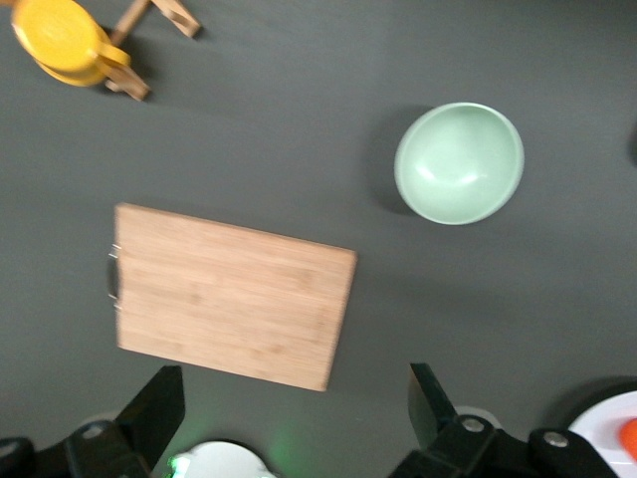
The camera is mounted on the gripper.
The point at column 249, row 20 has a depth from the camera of 443 mm.
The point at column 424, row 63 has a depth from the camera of 443 mm.
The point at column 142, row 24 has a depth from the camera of 454 mm.
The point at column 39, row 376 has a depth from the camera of 655 mm.
